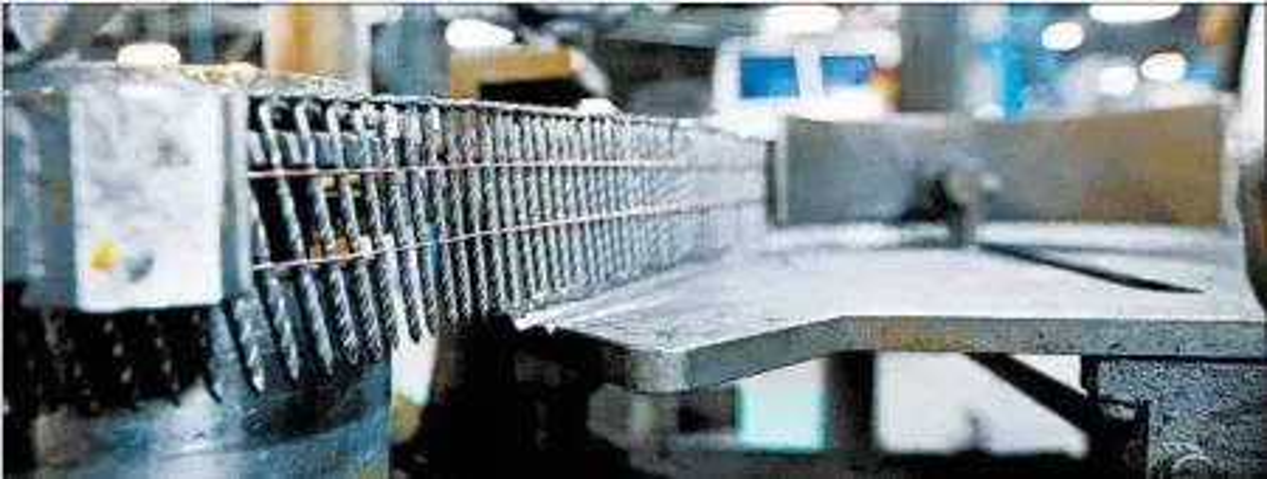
approx. length of the machine part at 1017,167 - 199 mm
the machine part at 1017,167 camera depth - 851 mm
the row of nail at 468,215 range from camera - 503 mm
